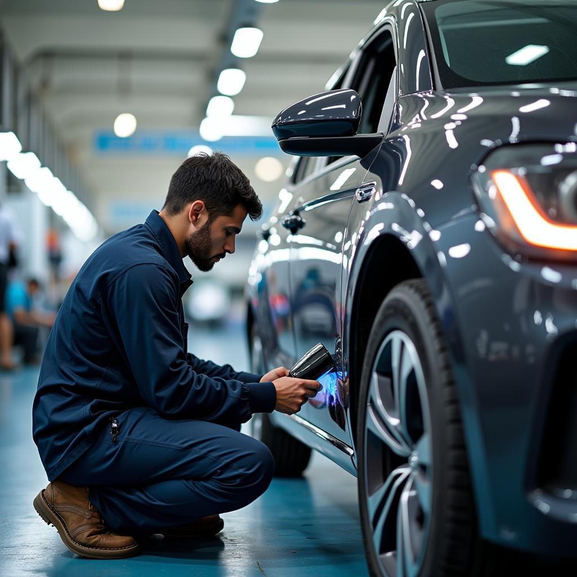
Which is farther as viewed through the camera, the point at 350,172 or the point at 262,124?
the point at 262,124

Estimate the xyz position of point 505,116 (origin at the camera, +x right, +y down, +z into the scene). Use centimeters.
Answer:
(41, -32, 159)

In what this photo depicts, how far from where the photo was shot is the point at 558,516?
133 centimetres

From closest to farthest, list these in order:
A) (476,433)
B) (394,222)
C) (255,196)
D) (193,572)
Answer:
(476,433) < (394,222) < (193,572) < (255,196)

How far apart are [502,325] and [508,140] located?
35cm

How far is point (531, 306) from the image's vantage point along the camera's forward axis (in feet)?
4.48

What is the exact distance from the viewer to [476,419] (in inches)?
55.1

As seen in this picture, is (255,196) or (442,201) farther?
(255,196)

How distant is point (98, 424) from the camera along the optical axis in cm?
244

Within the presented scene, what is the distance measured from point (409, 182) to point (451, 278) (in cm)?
33

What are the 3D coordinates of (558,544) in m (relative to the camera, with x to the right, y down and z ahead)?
(0.43, 0.40, 1.34)

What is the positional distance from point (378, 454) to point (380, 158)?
0.70 meters

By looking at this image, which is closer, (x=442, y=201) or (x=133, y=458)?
(x=442, y=201)

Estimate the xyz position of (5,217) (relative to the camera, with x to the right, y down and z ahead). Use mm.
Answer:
(-2939, -734, 8828)

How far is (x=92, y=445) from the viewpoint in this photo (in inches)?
95.9

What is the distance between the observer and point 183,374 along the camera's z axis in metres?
2.39

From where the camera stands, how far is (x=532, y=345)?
4.45ft

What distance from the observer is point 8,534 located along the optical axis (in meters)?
2.73

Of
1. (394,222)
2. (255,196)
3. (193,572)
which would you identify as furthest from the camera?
(255,196)

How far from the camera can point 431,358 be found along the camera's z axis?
153cm

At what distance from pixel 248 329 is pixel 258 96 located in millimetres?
12691

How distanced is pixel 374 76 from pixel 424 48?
73 cm

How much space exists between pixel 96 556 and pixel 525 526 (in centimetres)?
149
